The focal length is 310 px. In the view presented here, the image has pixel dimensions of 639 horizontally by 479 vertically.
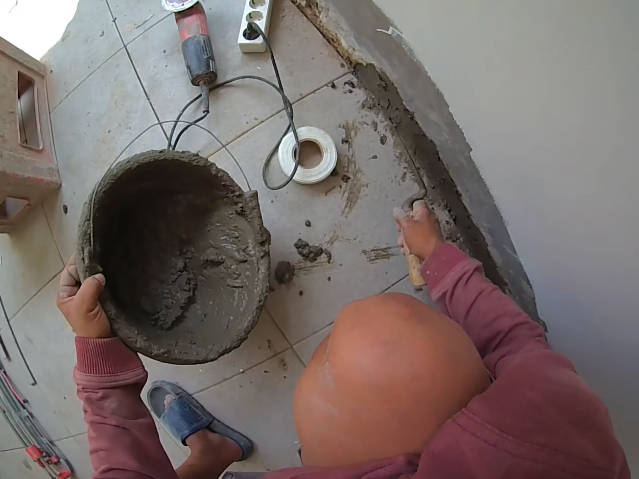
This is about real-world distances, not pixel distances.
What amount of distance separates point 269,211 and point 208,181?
0.158m

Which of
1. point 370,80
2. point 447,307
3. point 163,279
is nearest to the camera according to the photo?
point 447,307

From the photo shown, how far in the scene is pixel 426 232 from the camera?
0.440 m

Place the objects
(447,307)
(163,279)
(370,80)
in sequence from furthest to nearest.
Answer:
(370,80) > (163,279) > (447,307)

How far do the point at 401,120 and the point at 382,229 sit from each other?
0.688 feet

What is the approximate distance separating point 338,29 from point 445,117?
283mm

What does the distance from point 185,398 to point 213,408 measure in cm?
6.4

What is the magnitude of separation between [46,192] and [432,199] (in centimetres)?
86.2

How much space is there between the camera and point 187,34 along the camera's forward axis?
49.3 centimetres

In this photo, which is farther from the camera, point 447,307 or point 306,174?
point 306,174

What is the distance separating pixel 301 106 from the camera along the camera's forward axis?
1.885 ft

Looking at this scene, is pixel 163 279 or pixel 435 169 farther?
pixel 435 169

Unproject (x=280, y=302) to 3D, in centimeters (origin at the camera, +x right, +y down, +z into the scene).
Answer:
(-7.3, 12.0, 58.8)

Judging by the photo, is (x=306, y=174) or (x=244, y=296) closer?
(x=244, y=296)

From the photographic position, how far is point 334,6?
1.428ft

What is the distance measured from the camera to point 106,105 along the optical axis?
0.556m

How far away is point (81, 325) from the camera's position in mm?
253

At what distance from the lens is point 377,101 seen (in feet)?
1.880

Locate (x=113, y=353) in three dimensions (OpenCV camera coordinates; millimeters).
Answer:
(-223, 133, 275)

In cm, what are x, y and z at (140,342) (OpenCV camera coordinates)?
(-20.5, 12.6, 31.1)

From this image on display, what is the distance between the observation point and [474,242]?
0.563m

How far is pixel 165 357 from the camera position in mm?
330

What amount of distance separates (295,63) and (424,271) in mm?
473
